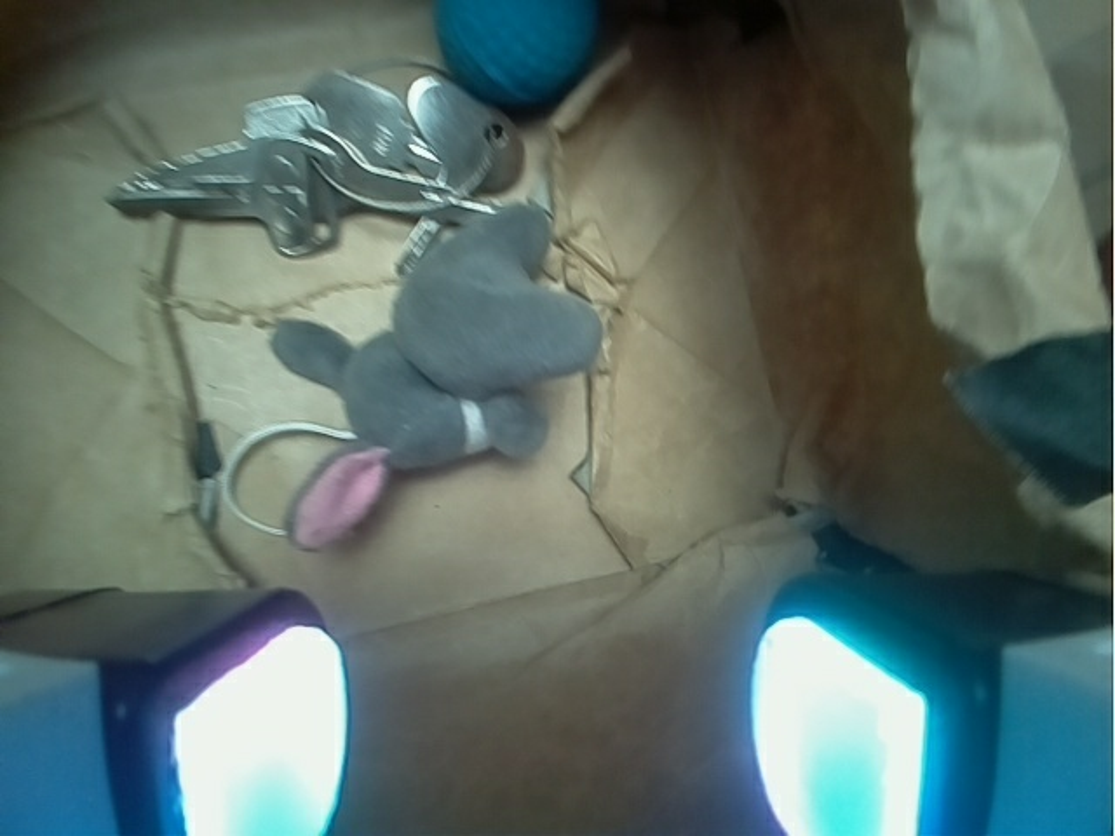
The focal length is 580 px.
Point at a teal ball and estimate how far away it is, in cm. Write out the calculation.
Position in the image: (513, 46)
Edges: (443, 55), (593, 55)
Size in the image = 593 - 443 = 150 px
Actual size ≈ 3.8 cm
Distance from the camera = focal length * actual size / size in the image = 580 * 3.8 / 150 = 14.7 cm
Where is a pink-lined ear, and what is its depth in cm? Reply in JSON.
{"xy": [338, 498], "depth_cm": 13.4}
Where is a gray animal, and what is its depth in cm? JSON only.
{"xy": [462, 359], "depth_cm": 12.8}
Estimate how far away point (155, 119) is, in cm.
13.7
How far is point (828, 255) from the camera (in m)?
0.155
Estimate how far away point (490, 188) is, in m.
0.155
